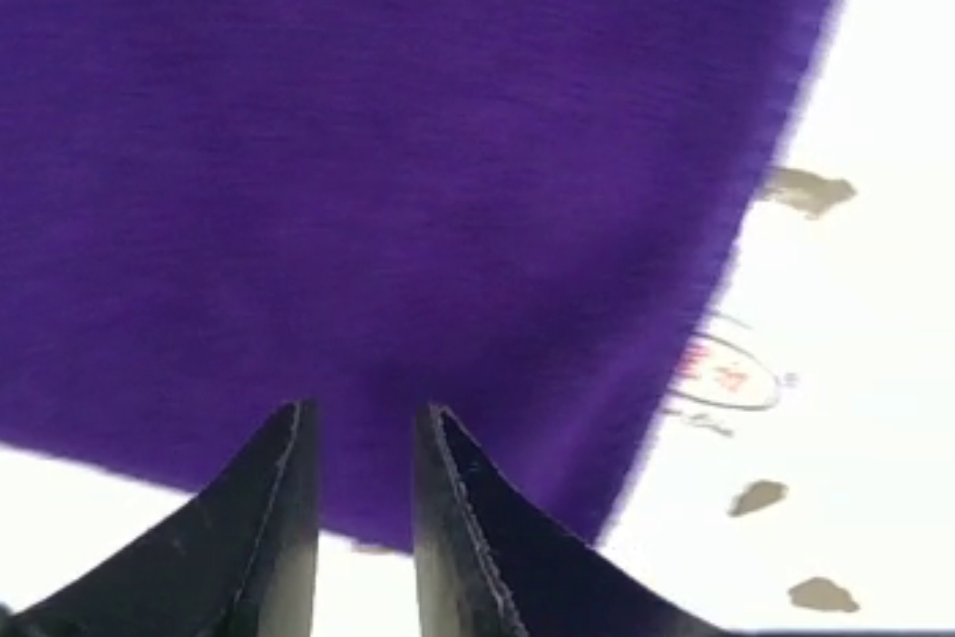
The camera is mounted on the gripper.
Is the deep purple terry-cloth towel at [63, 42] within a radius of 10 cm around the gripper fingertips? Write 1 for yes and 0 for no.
1
